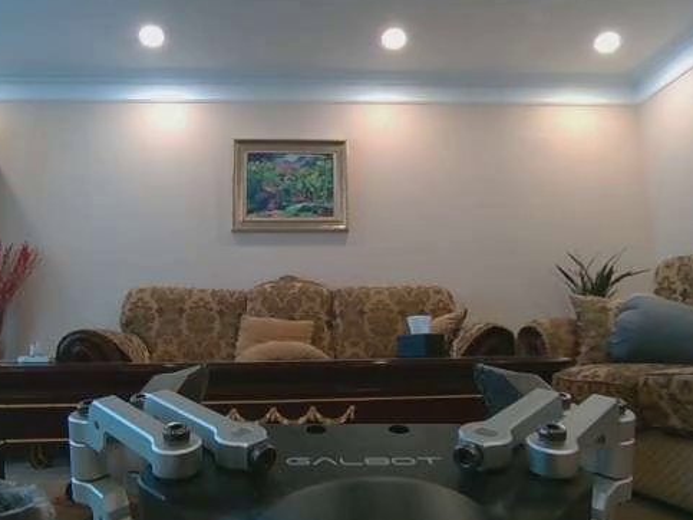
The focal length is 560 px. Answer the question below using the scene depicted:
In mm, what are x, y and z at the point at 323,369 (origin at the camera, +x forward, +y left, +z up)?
(1548, 65, -301)

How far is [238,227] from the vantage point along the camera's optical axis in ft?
12.567

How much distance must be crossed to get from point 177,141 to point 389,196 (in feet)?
5.085

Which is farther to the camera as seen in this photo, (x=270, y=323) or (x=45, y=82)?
(x=45, y=82)

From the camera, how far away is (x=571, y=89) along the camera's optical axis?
14.038 feet

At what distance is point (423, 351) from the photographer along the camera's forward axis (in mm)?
1958

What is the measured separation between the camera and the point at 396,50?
3.862 meters

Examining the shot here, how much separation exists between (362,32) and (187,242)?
1.806 metres

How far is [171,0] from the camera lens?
319.0 cm

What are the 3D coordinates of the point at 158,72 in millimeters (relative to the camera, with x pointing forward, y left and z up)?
(3951, 1359, 1354)

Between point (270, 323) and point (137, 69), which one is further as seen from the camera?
point (137, 69)

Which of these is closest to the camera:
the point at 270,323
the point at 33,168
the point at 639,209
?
the point at 270,323

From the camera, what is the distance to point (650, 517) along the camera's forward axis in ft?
6.008

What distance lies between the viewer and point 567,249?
13.305 feet

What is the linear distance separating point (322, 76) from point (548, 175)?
1.800 meters

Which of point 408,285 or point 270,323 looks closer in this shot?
point 270,323

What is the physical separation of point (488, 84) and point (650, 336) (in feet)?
8.436

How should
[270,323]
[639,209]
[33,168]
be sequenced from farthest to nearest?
[639,209]
[33,168]
[270,323]

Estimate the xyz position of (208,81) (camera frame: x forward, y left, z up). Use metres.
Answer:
(3.994, 1.001, 1.296)

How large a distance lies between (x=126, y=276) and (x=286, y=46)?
1880mm

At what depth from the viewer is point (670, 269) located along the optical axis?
8.917 feet

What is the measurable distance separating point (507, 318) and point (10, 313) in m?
3.296

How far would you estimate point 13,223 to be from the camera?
3.677m
